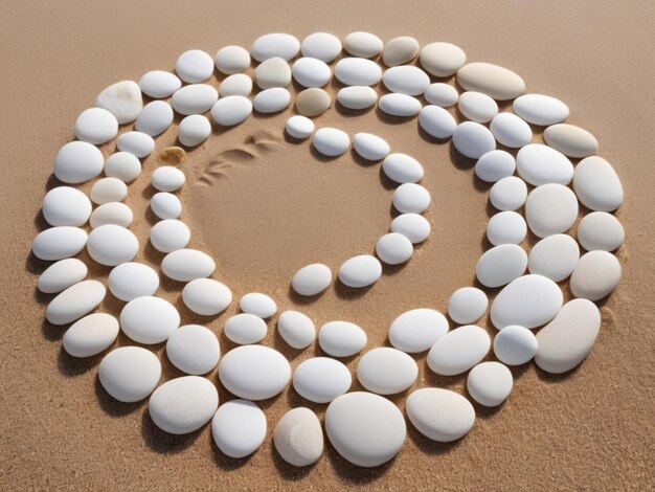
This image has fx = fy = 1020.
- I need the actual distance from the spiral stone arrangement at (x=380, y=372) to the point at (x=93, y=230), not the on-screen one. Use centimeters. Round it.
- Looks like 23 centimeters.
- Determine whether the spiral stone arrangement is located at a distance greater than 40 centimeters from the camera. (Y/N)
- Y
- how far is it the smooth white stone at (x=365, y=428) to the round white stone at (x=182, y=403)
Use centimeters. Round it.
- roughly 11 centimeters
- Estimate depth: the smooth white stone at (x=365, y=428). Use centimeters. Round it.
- 61 centimeters, roughly.
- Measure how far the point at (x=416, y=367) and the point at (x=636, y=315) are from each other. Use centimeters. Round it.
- Close to 15 centimeters.
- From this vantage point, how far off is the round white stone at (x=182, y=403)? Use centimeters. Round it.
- 63 centimeters.
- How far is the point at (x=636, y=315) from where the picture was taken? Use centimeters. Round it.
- It's 66 centimeters away.
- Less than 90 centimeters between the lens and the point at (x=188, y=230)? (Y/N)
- Y
